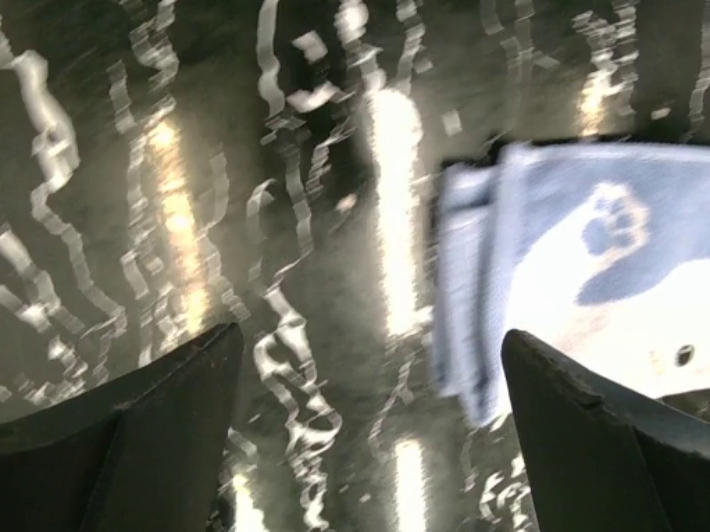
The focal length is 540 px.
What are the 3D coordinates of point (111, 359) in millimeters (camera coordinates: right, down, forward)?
(-116, 45, 263)

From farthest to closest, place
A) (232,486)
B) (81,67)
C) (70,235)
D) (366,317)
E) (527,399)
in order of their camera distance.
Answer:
(232,486), (366,317), (70,235), (81,67), (527,399)

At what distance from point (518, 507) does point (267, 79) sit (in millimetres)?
287

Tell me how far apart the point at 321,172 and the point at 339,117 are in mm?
25

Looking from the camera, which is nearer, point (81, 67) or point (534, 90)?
point (81, 67)

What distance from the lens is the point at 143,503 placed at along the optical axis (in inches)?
3.44

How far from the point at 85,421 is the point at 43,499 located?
1.9cm

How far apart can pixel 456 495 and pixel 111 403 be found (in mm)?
279

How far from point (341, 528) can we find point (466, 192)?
0.21m

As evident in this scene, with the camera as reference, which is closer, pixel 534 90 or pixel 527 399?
pixel 527 399

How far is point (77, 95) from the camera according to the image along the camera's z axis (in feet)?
0.72

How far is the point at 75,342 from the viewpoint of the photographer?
258 millimetres

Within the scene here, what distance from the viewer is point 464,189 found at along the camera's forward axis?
0.24 m

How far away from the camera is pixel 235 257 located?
0.828ft

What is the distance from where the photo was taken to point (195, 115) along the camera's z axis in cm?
22.8

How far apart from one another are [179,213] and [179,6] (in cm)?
8.3

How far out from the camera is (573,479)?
0.10 metres

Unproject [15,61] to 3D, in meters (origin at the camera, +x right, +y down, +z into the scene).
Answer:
(-0.131, -0.079, 0.214)

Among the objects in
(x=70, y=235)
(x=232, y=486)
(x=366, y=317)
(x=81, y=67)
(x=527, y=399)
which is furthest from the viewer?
(x=232, y=486)

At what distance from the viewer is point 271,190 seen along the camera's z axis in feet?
0.80

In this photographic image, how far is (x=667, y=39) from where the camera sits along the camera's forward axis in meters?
0.24

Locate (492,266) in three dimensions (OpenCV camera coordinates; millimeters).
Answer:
(64, 0, 248)

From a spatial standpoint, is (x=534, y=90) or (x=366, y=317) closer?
(x=534, y=90)
